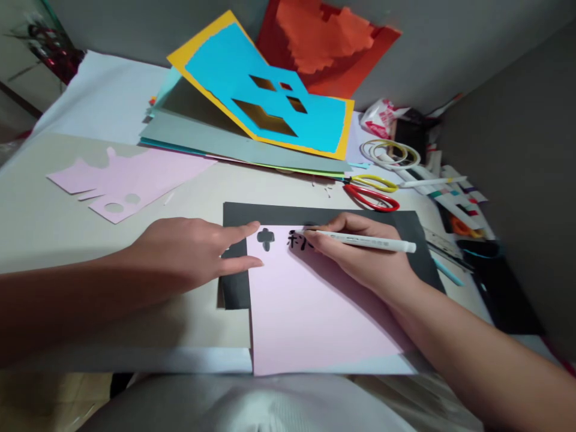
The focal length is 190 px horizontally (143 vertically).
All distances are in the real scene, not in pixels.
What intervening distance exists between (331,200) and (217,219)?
0.17m

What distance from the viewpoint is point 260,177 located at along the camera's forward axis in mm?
266

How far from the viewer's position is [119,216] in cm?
17.5

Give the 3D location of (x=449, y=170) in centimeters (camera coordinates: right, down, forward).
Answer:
(32.8, -12.4, 45.7)

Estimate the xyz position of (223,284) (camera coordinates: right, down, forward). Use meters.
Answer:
(-0.065, 0.093, 0.181)

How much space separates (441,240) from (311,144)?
0.29 m

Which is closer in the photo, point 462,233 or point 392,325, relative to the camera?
point 392,325

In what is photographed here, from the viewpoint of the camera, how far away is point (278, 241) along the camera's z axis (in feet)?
0.77

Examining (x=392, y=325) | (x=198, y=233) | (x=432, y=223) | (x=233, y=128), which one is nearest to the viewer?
(x=198, y=233)

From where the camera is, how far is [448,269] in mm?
308

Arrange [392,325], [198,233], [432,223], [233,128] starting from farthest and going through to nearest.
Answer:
[432,223] > [233,128] > [392,325] > [198,233]

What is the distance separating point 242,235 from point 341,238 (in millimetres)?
102

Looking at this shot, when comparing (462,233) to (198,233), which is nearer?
(198,233)

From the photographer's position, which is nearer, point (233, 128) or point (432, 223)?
point (233, 128)

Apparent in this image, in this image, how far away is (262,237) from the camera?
0.747 feet

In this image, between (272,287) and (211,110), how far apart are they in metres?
0.35

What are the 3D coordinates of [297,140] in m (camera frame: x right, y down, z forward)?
(0.014, -0.160, 0.308)

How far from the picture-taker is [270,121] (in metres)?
0.31

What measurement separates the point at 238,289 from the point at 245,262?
3.7 centimetres

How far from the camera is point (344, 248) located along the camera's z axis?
0.648ft

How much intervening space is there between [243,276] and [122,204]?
17.6 centimetres

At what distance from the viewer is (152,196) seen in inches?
7.76

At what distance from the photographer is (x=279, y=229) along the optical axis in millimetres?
241
